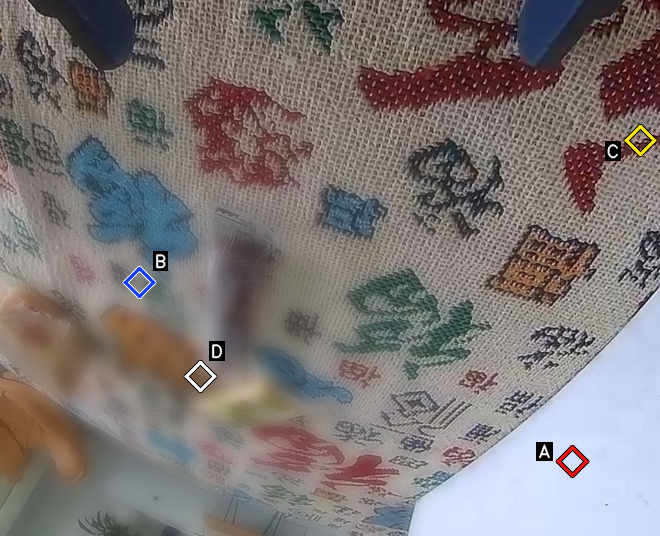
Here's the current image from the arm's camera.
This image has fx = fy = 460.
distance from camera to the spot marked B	238 millimetres
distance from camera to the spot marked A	168 millimetres
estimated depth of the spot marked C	111 millimetres
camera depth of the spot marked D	296 millimetres
